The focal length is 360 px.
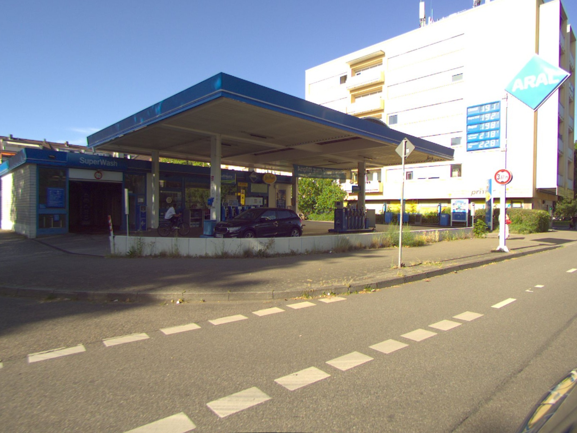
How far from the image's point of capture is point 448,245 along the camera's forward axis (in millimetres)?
14929

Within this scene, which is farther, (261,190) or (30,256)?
(261,190)

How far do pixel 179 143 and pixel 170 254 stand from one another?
32.3ft

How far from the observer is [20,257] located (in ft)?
35.8

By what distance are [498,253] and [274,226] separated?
26.7ft

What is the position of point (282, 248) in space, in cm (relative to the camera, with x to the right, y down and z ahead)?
(-18, 94, 1099)

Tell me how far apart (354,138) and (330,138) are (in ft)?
10.4

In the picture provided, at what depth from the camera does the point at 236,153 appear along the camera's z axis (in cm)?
2194

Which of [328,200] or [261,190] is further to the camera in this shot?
[328,200]

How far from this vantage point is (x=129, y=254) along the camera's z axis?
10571mm

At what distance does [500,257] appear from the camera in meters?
12.3

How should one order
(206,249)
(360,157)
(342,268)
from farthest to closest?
1. (360,157)
2. (206,249)
3. (342,268)

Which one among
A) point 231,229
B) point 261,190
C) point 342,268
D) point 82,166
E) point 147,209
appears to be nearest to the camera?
point 342,268

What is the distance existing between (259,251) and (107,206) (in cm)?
1974

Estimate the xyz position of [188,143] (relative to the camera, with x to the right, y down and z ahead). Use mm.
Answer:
(-5361, -3727, 18802)

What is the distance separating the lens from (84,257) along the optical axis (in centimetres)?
1031

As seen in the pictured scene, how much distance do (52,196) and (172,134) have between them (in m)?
6.96

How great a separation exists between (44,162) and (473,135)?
64.4 ft

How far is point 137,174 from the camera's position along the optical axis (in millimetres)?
21440

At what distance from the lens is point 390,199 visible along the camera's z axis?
136 ft

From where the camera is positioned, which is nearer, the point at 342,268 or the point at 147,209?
the point at 342,268

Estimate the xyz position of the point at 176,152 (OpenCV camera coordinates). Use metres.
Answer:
(-6.74, -3.68, 21.14)

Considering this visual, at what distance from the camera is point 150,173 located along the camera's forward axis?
20752 mm
